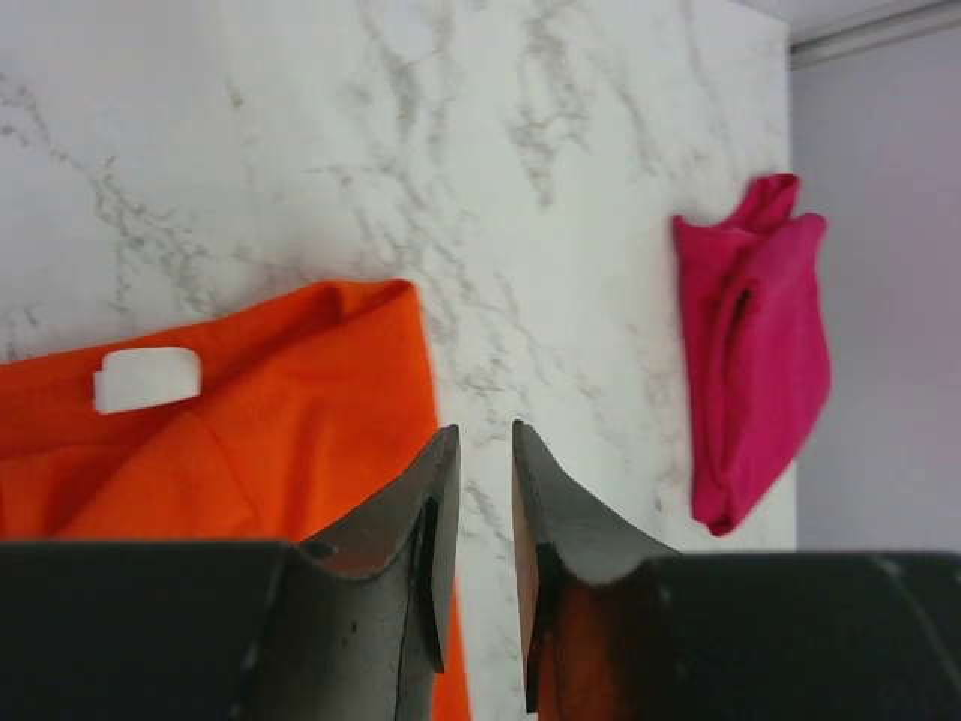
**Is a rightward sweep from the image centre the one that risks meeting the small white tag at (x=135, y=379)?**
no

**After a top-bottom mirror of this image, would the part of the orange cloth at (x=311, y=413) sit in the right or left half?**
left

